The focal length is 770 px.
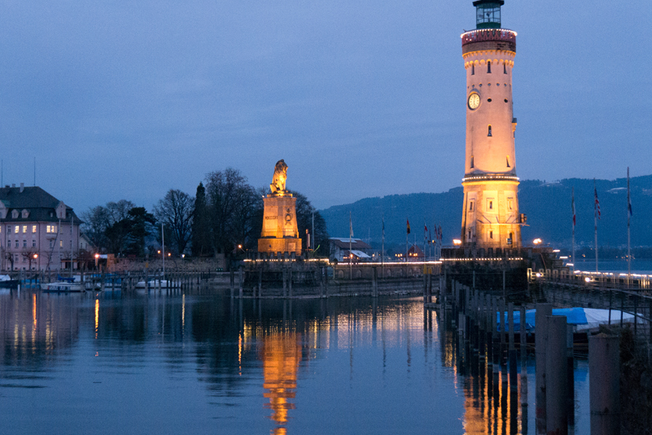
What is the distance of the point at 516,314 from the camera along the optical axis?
37.9 meters

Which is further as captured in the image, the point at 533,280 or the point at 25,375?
the point at 533,280

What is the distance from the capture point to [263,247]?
3049 inches

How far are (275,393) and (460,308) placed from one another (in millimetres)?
23303

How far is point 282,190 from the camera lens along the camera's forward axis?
78379 millimetres

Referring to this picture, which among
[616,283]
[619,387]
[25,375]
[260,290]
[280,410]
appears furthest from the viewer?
[260,290]

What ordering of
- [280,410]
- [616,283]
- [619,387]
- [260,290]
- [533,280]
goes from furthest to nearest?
[260,290]
[533,280]
[616,283]
[280,410]
[619,387]

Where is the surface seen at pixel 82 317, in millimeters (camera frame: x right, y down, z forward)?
(-18011, 7381, 56466)

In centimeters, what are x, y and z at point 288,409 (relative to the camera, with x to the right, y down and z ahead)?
(-114, 585, 2339)

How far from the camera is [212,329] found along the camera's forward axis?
4712cm

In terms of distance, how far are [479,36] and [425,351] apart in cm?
3843

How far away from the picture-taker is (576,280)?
48582 millimetres

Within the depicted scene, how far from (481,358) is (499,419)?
11730mm

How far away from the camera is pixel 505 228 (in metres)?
66.8

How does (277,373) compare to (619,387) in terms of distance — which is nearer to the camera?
(619,387)

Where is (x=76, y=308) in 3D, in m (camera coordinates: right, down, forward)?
(-21.58, 7.87, 66.11)

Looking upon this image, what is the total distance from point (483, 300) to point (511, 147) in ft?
121

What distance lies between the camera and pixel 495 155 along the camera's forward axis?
66764 mm

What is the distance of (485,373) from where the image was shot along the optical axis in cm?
2975

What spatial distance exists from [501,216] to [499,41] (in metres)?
15.1

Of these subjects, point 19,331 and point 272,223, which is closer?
point 19,331

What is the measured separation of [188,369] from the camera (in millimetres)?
31257

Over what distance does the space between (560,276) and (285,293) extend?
28.9m
